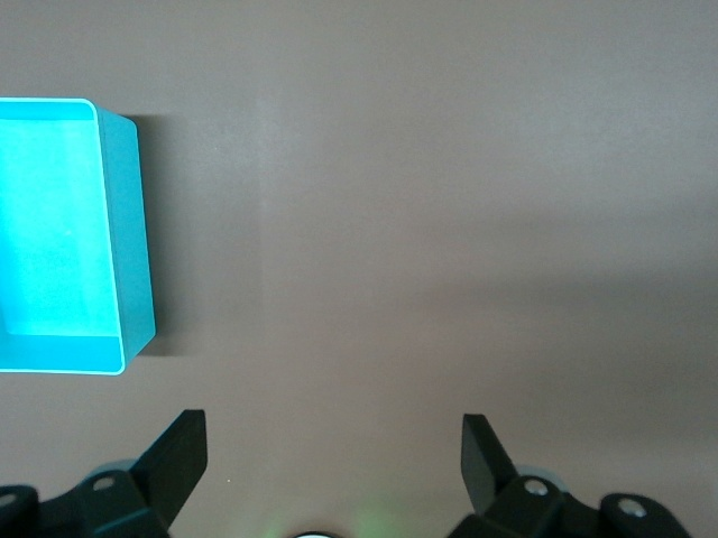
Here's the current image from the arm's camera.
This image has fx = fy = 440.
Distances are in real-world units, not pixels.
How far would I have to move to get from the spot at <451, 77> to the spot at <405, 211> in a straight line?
17.6 cm.
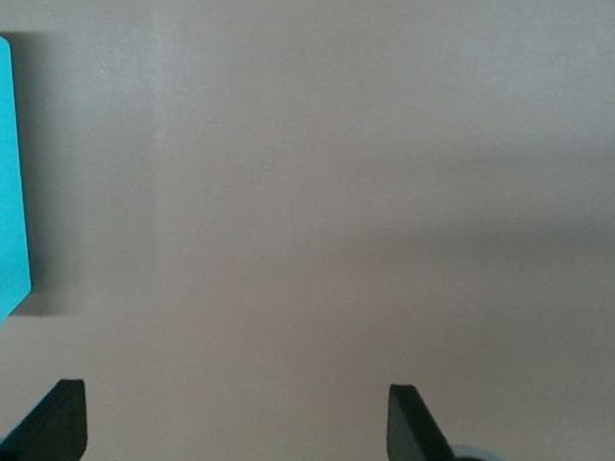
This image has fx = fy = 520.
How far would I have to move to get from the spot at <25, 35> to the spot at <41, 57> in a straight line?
2.9 cm.
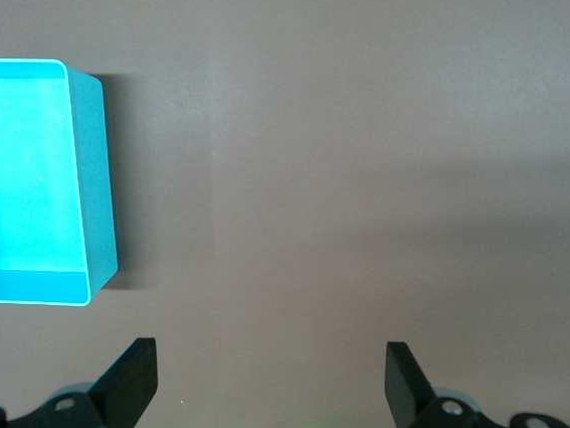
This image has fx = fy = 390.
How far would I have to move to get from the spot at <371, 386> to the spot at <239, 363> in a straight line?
22.6 cm.
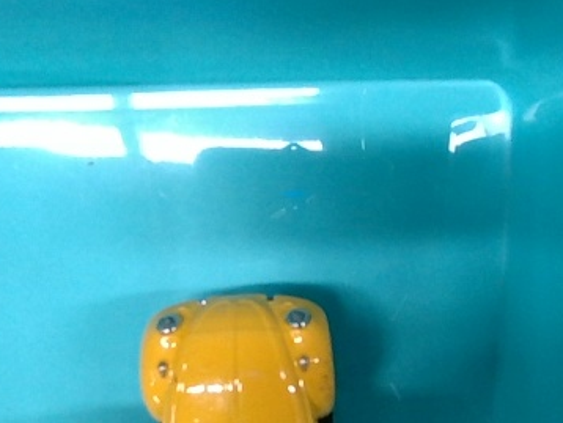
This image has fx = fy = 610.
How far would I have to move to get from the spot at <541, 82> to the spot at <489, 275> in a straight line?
5.6 cm.
